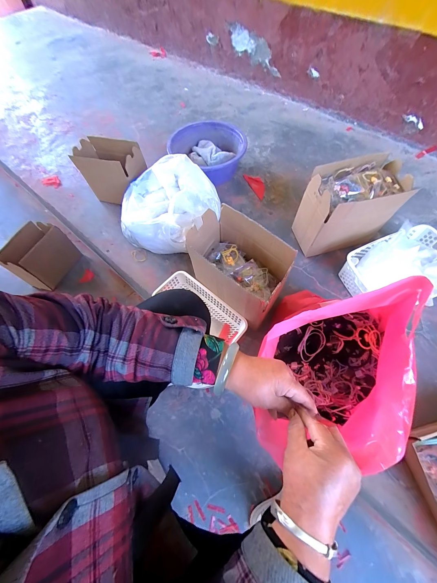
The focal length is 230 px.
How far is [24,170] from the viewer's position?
1071 millimetres

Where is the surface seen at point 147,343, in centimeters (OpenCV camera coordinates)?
(-9.5, 7.0, 31.2)

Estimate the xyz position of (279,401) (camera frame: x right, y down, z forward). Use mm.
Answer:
(79, 143, 300)

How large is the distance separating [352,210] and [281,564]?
631 mm

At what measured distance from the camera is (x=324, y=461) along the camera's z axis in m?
0.23

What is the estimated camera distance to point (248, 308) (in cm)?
54.7

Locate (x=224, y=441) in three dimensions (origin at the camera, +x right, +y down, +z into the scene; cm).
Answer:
(1.7, 45.2, 69.6)

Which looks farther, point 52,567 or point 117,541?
point 117,541

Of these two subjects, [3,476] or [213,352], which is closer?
[3,476]

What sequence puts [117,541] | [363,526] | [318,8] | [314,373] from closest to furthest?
[117,541], [314,373], [363,526], [318,8]

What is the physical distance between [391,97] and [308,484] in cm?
130.7

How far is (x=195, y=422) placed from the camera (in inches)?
28.38

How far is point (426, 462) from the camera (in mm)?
454

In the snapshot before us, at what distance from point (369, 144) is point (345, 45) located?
36.9 centimetres

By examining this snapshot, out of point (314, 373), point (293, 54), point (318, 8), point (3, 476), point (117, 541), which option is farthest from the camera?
point (293, 54)

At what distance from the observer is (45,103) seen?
145.5cm

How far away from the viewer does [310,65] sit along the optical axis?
985mm

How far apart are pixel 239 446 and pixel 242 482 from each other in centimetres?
8.5

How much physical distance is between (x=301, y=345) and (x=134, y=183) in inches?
27.07

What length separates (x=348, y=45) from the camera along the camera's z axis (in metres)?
0.88

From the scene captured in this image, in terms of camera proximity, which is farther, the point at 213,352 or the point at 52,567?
the point at 213,352

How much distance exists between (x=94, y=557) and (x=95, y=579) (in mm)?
13

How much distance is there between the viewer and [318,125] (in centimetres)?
106.4
